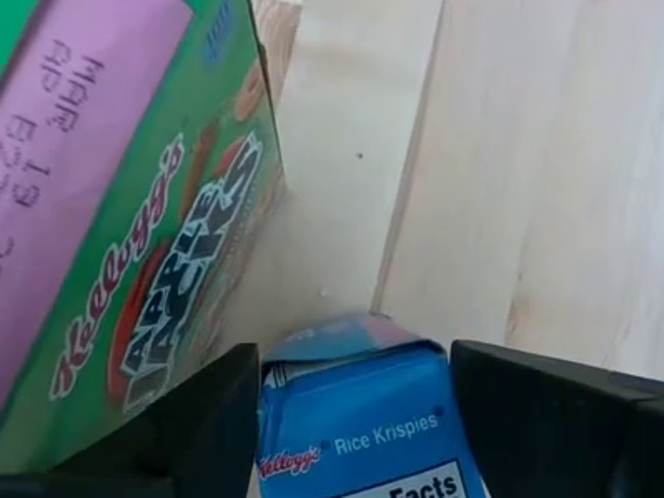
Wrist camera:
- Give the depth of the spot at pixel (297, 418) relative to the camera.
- 0.089 metres
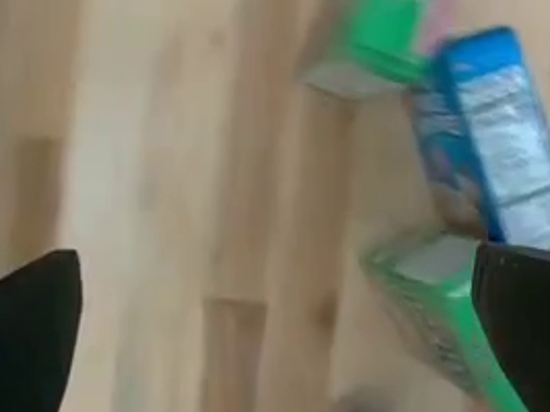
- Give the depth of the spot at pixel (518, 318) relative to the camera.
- 0.098 metres
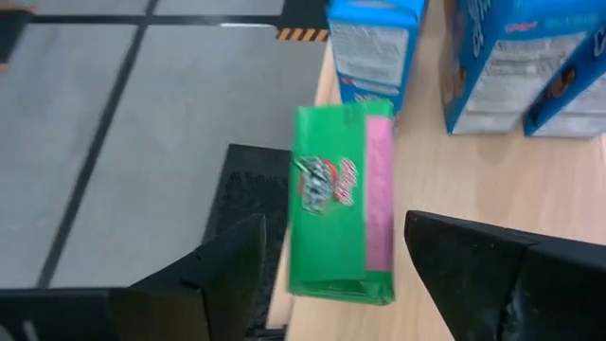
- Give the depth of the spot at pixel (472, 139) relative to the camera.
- 0.232 metres
